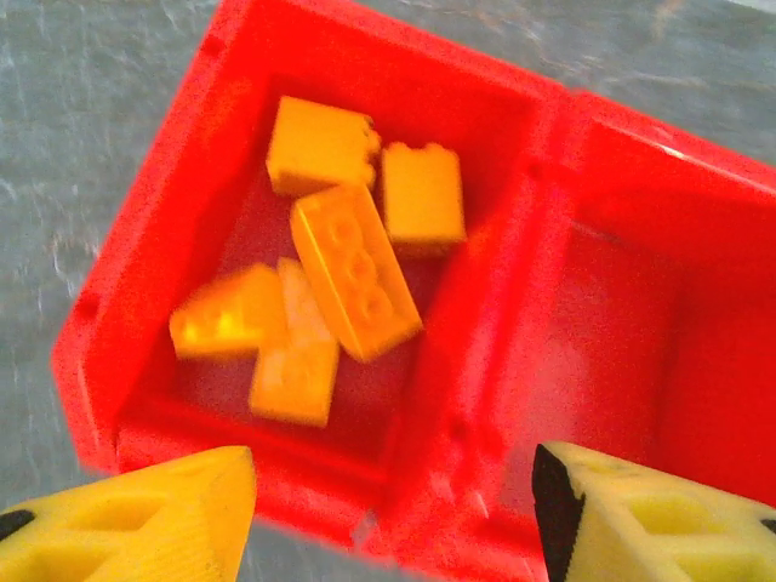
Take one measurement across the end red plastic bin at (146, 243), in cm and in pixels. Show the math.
Real span ≈ 18.1 cm
Edge pixels: (372, 557), (530, 71)
Span in the image = √((530 − 372)² + (557 − 71)²) = 511 px
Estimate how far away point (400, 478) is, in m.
0.17
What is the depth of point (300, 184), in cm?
20.5
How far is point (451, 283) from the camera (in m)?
0.20
